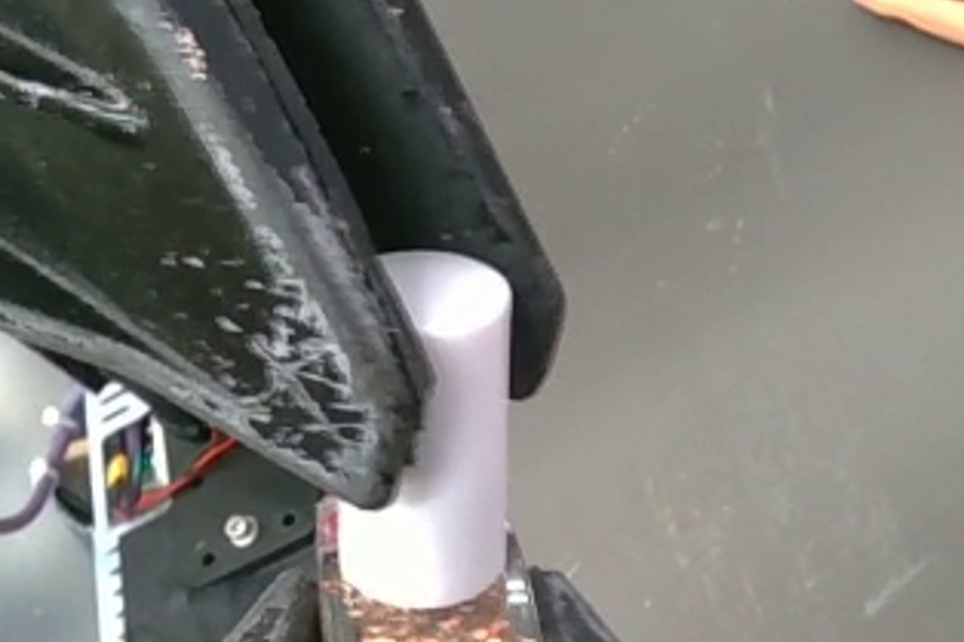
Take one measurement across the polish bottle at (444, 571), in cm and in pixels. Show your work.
True size ≈ 2.1 cm
Edge pixels: (322, 581), (524, 565)
Size in the image = √((524 − 322)² + (581 − 565)²) = 203 px
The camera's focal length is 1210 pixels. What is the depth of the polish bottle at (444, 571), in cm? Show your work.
Distance from the camera = focal length × true size / size in the image = 1210 × 2.1 / 203 = 12.5 cm
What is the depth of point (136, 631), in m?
0.513
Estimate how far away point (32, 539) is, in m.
0.569
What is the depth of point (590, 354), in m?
0.478
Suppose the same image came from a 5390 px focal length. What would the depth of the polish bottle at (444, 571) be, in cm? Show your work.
Distance from the camera = focal length × true size / size in the image = 5390 × 2.1 / 203 = 55.8 cm
